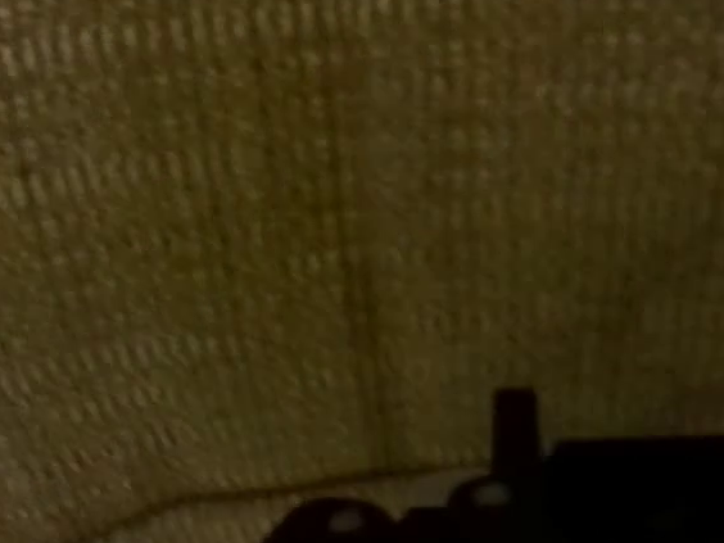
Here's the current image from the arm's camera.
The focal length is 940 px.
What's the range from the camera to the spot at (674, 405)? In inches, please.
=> I'd estimate 7.1 inches.
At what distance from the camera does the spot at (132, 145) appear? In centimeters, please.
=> 16.7 centimeters, roughly.
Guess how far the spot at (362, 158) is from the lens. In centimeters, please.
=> It's 16.5 centimeters away.
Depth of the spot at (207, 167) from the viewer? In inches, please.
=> 6.6 inches.
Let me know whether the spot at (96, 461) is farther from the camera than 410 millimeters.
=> No.
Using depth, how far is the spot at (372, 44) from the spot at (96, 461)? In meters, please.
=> Estimated: 0.107 meters.
